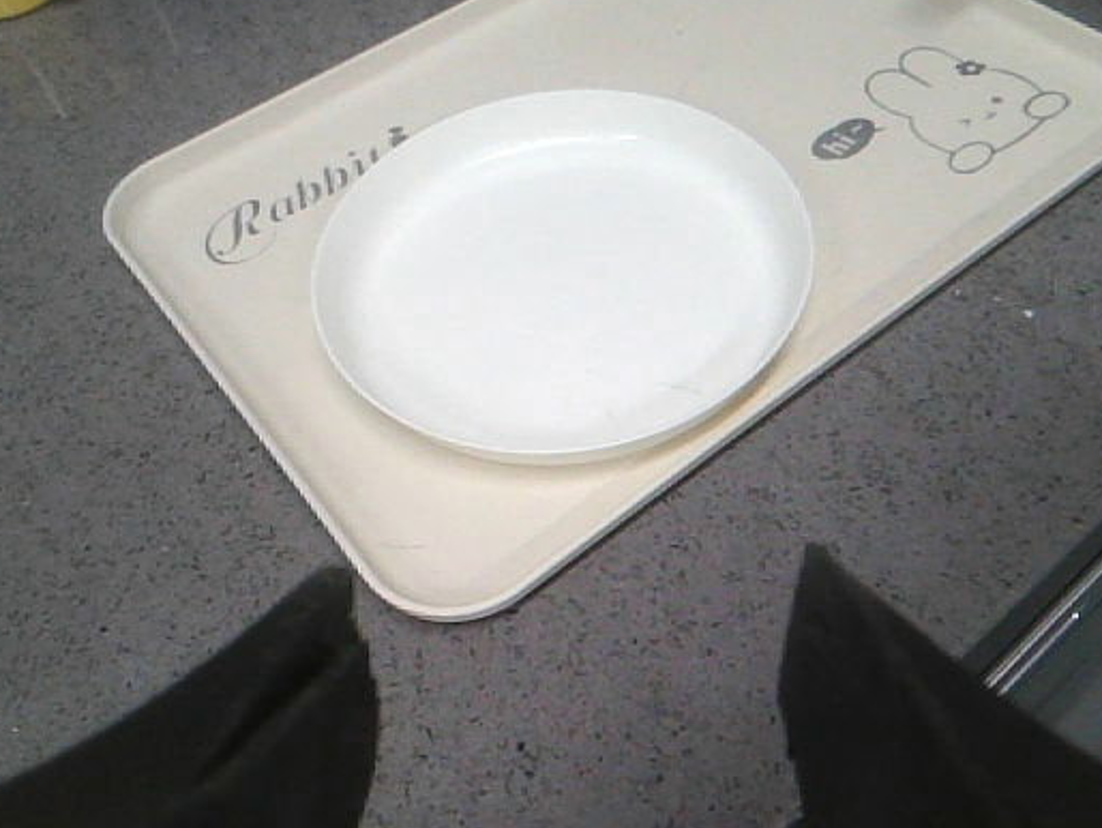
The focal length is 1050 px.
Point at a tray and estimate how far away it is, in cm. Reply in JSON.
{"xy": [925, 101], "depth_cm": 44.3}
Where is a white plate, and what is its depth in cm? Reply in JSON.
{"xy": [564, 273], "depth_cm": 39.9}
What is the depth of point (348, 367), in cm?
36.3
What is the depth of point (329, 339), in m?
0.37
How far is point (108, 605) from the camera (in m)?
0.34
